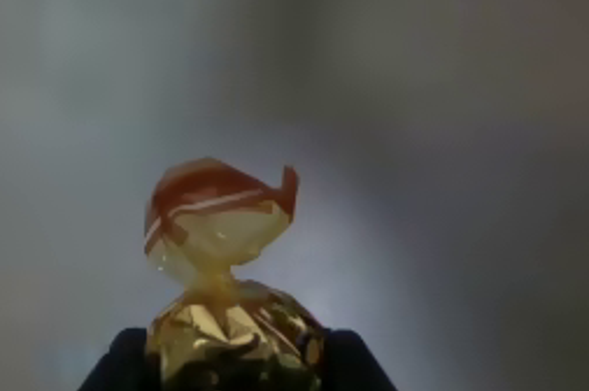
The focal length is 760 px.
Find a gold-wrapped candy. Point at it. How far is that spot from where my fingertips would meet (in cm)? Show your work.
Where the fingertips would meet: pixel (256, 334), depth ≈ 9.9 cm
Gold-wrapped candy: pixel (224, 345), depth ≈ 8.2 cm
Ahead = object depth - fingertip depth = 8.2 - 9.9 = -1.7 cm
Right of the fingertips ≈ -0.3 cm
Down from the fingertips ≈ -0.4 cm
Distance = √(ahead² + right² + down²) = √((-1.7)² + (-0.3)² + (-0.4)²) = 1.8 cm
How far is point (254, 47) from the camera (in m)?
0.22
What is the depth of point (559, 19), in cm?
21.4
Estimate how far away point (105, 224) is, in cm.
22.5
